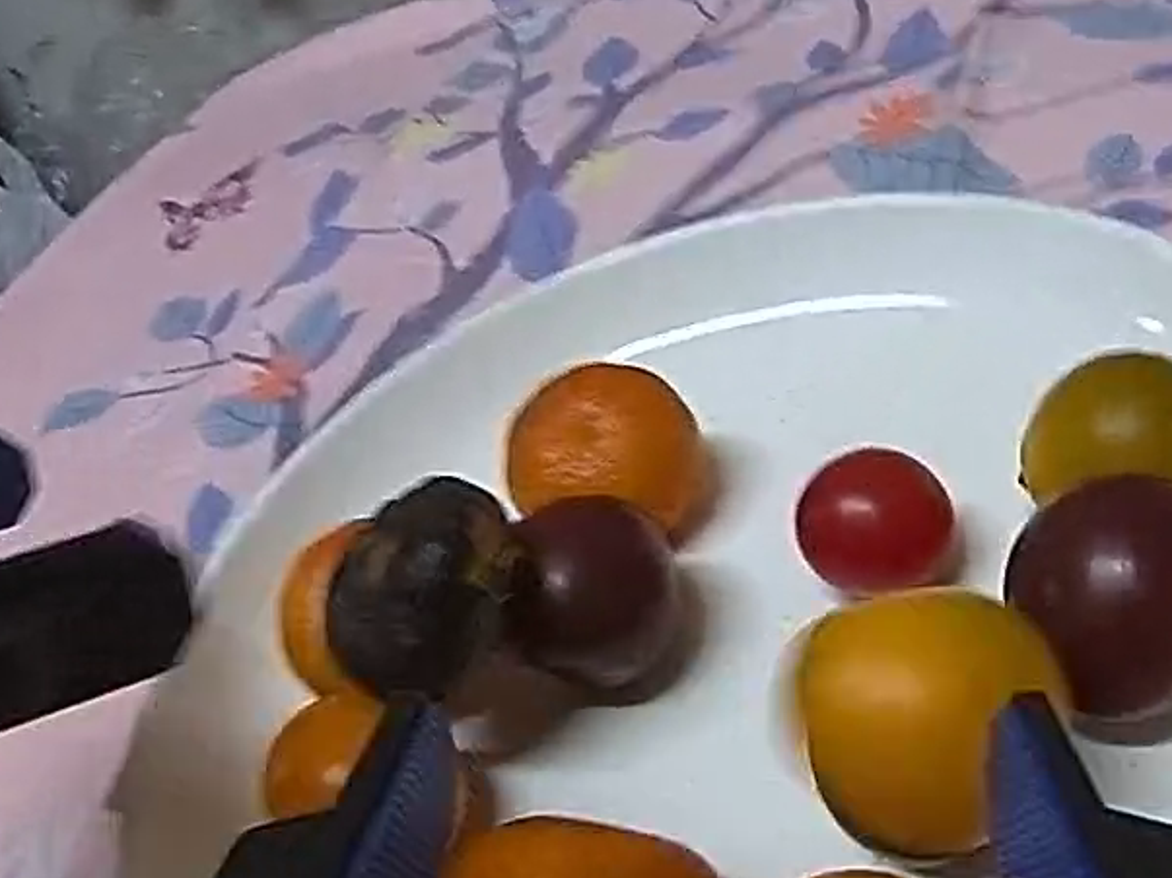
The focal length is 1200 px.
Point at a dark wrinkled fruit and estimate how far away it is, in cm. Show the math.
Pixel: (420, 587)
Opposite edges: (337, 569), (502, 606)
Apparent size = √((502 - 337)² + (606 - 569)²) = 169 px
Real size ≈ 3.0 cm
Distance from the camera = focal length × real size / apparent size = 1200 × 3.0 / 169 = 21.3 cm
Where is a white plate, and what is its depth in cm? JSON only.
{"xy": [916, 325], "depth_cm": 28.8}
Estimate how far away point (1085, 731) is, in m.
0.20
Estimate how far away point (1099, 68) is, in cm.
37.4
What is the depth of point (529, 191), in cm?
43.2
